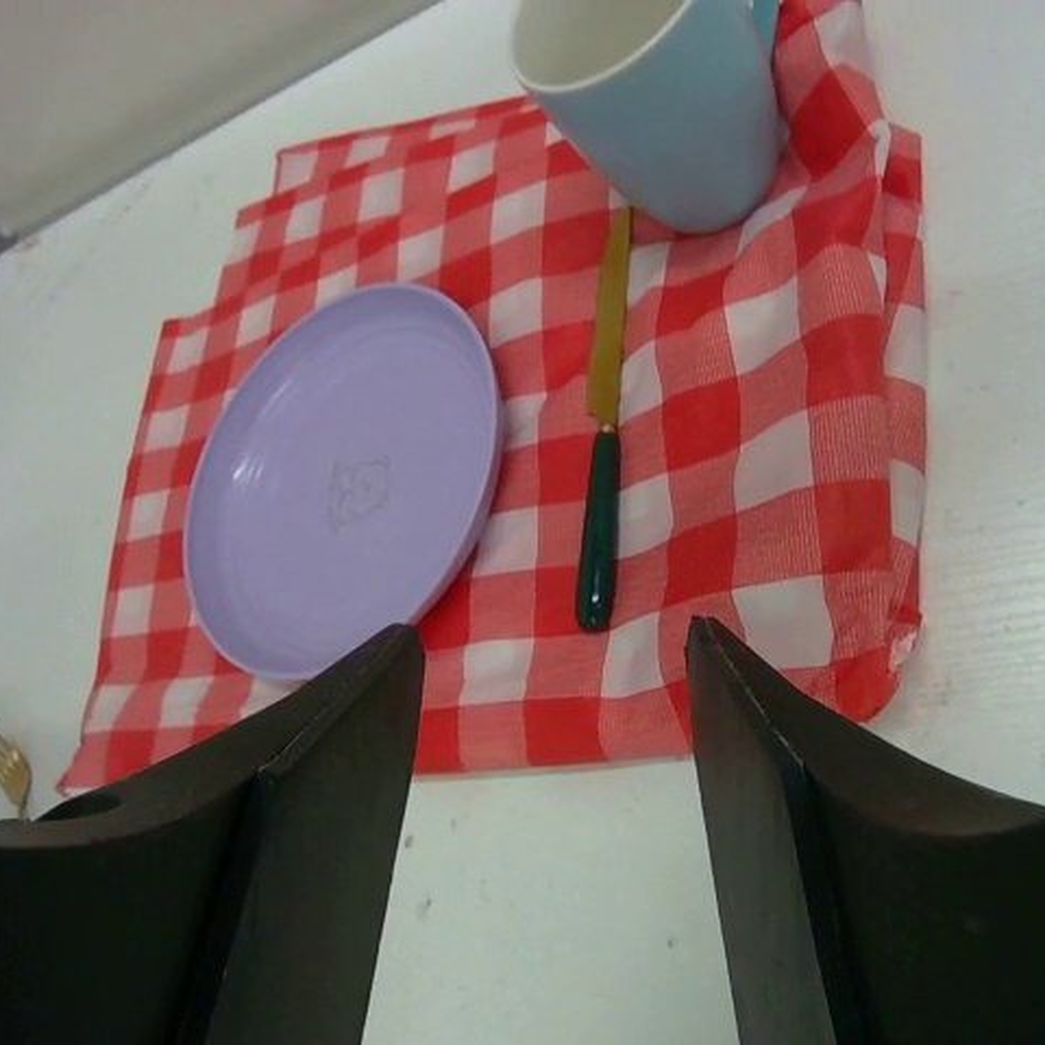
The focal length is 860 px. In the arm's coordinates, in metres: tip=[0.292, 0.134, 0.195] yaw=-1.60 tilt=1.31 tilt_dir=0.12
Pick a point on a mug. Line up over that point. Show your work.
Mug: at (654, 85)
Going straight down, the gripper lands at: (833, 756)
Error right in the picture ≈ -0.004 m
Error up in the picture ≈ 0.204 m
Picture right, in the arm's axes = (cos(yaw), sin(yaw)) = (cos(-1.60), sin(-1.60)) = (-0.029, -1.000)
Picture up, in the arm's axes = (-sin(yaw), cos(yaw)) = (1.000, -0.029)
Move = error right * picture right + error up * picture up = -0.004 * (-0.029, -1.000) + 0.204 * (1.000, -0.029) = (0.204, -0.002) m
Target = tip + move = (0.292, 0.134) + (0.204, -0.002) = (0.496, 0.132) m
Distance to move = sqrt(0.204^2 + (-0.002)^2) = 0.204 m
Lined up before the move (within 0.02 m)? 0.204 >= 0.02, so no
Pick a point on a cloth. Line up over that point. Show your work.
Cloth: at (776, 364)
Going straight down, the gripper lands at: (833, 756)
Error right in the picture ≈ 0.007 m, ignoring height (the point only appears left of the landing spot because of the viewpoint)
Error up in the picture ≈ 0.129 m
Picture right, in the arm's axes = (cos(yaw), sin(yaw)) = (cos(-1.60), sin(-1.60)) = (-0.029, -1.000)
Picture up, in the arm's axes = (-sin(yaw), cos(yaw)) = (1.000, -0.029)
Move = error right * picture right + error up * picture up = 0.007 * (-0.029, -1.000) + 0.129 * (1.000, -0.029) = (0.129, -0.011) m
Target = tip + move = (0.292, 0.134) + (0.129, -0.011) = (0.421, 0.123) m
Distance to move = sqrt(0.129^2 + (-0.011)^2) = 0.129 m
Lined up before the move (within 0.02 m)? 0.129 >= 0.02, so no
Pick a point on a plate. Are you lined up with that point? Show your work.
Plate: at (345, 484)
Going straight down, the gripper lands at: (833, 756)
Error right in the picture ≈ -0.220 m
Error up in the picture ≈ 0.149 m
Picture right, in the arm's axes = (cos(yaw), sin(yaw)) = (cos(-1.60), sin(-1.60)) = (-0.029, -1.000)
Picture up, in the arm's axes = (-sin(yaw), cos(yaw)) = (1.000, -0.029)
Move = error right * picture right + error up * picture up = -0.220 * (-0.029, -1.000) + 0.149 * (1.000, -0.029) = (0.155, 0.216) m
Target = tip + move = (0.292, 0.134) + (0.155, 0.216) = (0.447, 0.350) m
Distance to move = sqrt(0.155^2 + 0.216^2) = 0.266 m
Lined up (within 0.02 m)? 0.266 >= 0.02, so no
